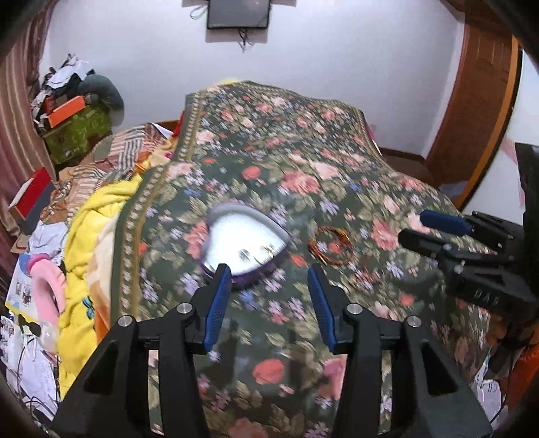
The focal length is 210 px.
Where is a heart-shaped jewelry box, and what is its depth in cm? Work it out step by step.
Position in the image: (244, 241)
Endpoints: (207, 228), (276, 266)
Size in the image = sqrt((276 - 207)^2 + (266 - 228)^2) = 79 px
Physical size ≈ 8.9 cm
Depth = focal length * physical size / size in the image = 210 * 8.9 / 79 = 23.7 cm
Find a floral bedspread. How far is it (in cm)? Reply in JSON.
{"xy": [303, 161], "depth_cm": 35.2}
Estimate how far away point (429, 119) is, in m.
1.503
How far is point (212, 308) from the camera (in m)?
0.078
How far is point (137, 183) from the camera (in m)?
0.400
